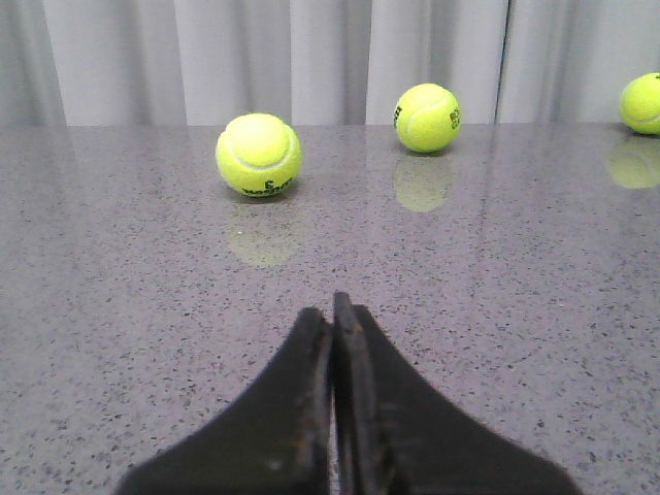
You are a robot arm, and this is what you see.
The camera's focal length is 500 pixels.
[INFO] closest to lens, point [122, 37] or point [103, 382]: Point [103, 382].
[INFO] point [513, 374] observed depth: 223 millimetres.
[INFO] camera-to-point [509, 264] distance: 309 millimetres.
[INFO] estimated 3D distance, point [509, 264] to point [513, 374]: 100 millimetres.
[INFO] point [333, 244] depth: 338 millimetres.
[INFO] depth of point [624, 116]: 568 millimetres.
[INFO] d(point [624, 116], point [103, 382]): 581 millimetres.
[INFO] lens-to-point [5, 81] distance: 642 millimetres.
